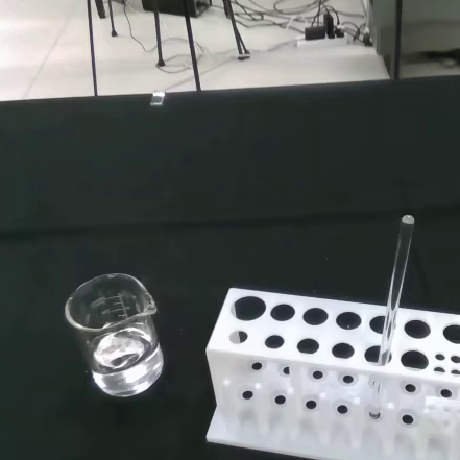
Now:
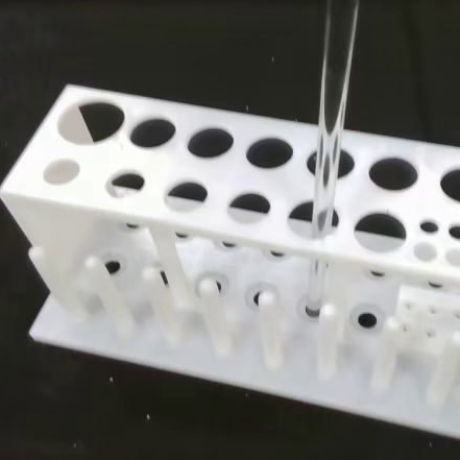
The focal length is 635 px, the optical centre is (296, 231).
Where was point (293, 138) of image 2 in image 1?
[360, 311]
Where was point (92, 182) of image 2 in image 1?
[255, 341]
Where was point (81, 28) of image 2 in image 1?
[201, 246]
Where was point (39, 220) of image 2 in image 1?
[222, 365]
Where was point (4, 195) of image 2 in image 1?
[209, 351]
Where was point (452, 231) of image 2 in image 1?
[452, 358]
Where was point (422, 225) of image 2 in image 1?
[436, 356]
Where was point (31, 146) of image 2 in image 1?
[218, 324]
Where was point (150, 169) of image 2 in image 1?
[285, 332]
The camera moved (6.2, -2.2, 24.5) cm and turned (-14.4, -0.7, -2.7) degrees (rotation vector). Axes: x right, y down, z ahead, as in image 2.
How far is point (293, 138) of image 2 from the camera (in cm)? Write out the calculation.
Same point in image 1: (360, 311)
Lens distortion: small
Corrected for the turn = (360, 311) rotated by (14.4, 0.7, 2.7) degrees = (368, 154)
Shift in x = 368 - 293 = 75 px
Pixels from centre = 368 - 296 = 72 px
Depth = (focal length * move right - pixels from centre * move ahead) / shift = (635 * 6.2 - 72 * 24.5) / 75 = (3937 - 1764) / 75 = 2173 / 75 = 29.0 cm
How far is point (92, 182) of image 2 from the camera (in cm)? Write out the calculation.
Same point in image 1: (255, 341)
Lens distortion: small
Corrected for the turn = (255, 341) rotated by (14.4, 0.7, 2.7) degrees = (262, 178)
Shift in x = 262 - 92 = 170 px
Pixels from centre = 262 - 296 = -34 px
Depth = (focal length * move right - pixels from centre * move ahead) / shift = (635 * 6.2 - (-34) * 24.5) / 170 = (3937 - (-833)) / 170 = 4770 / 170 = 28.1 cm
